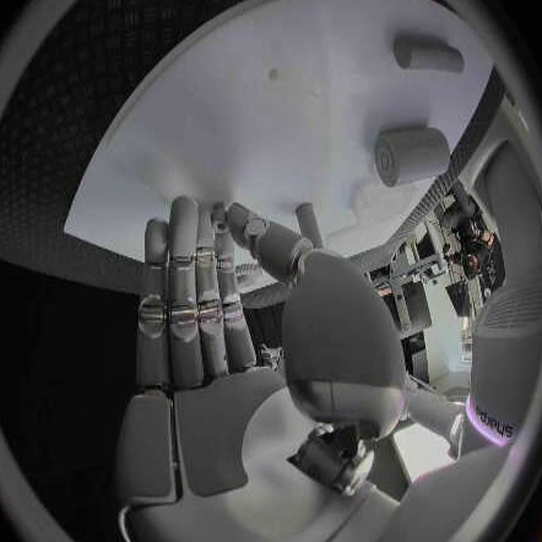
the point at column 384, row 182 camera depth (cm) = 11
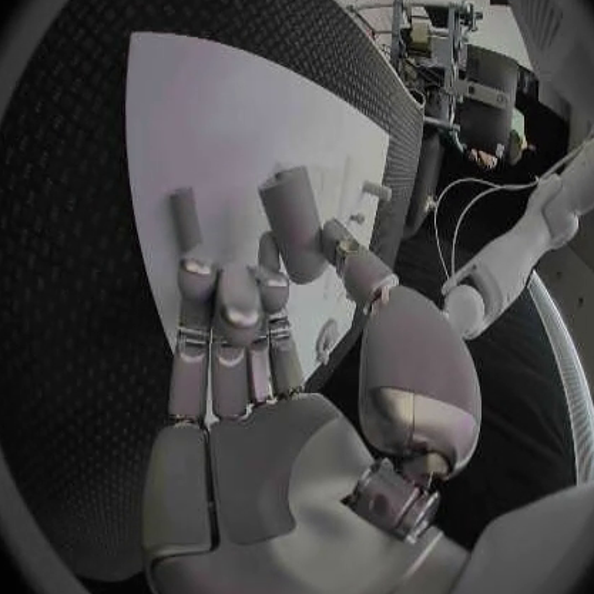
the point at column 383, row 110 camera depth (cm) = 24
